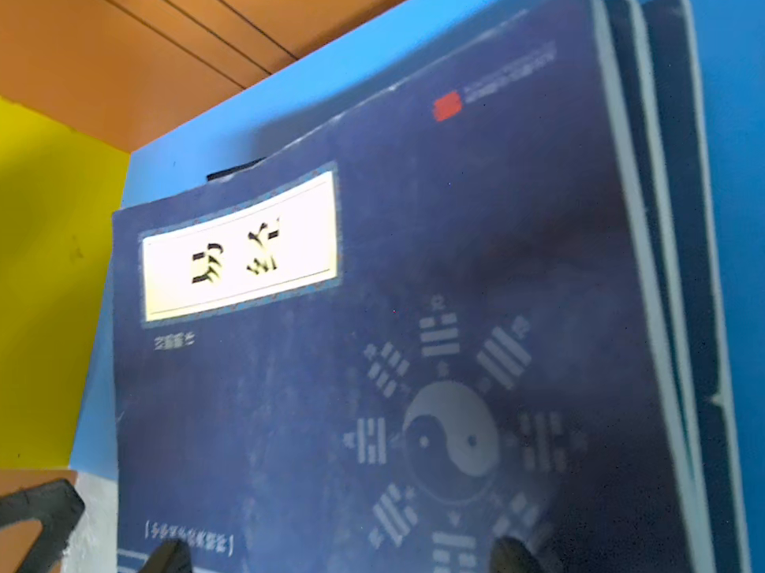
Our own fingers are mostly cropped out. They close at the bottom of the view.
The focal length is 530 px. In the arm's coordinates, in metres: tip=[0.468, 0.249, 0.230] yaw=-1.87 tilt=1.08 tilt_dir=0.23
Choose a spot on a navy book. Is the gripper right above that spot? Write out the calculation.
Navy book: at (393, 360)
Spot straight below the gripper: (430, 552)
Offset right in the image ≈ -0.004 m
Offset up in the image ≈ 0.040 m
Image right, in the arm's axes = (cos(yaw), sin(yaw)) = (cos(-1.87), sin(-1.87)) = (-0.295, -0.956)
Image up, in the arm's axes = (-sin(yaw), cos(yaw)) = (0.956, -0.295)
Move = offset right * image right + offset up * image up = -0.004 * (-0.295, -0.956) + 0.040 * (0.956, -0.295) = (0.039, -0.008) m
Target = tip + move = (0.468, 0.249) + (0.039, -0.008) = (0.507, 0.241) m
Distance to move = sqrt(0.039^2 + (-0.008)^2) = 0.040 m
Lined up (within 0.02 m)? 0.040 >= 0.02, so no
